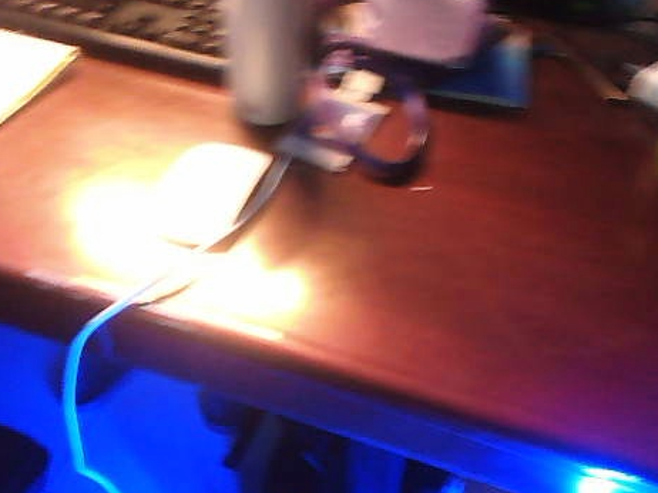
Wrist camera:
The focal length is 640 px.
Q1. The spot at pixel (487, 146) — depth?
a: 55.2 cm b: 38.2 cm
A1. a: 55.2 cm

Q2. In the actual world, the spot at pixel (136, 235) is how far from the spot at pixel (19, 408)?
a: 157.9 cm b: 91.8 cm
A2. b: 91.8 cm

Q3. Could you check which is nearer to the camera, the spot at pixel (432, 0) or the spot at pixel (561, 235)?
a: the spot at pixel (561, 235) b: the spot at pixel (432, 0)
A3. a: the spot at pixel (561, 235)

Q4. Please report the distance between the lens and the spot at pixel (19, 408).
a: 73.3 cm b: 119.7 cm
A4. b: 119.7 cm

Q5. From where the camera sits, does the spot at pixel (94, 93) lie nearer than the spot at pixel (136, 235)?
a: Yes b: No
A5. b: No

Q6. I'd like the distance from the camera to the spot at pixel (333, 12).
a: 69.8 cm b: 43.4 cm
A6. a: 69.8 cm

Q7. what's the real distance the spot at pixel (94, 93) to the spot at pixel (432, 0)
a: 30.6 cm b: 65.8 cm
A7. a: 30.6 cm

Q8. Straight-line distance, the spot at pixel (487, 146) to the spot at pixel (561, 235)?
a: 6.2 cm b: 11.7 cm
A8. b: 11.7 cm

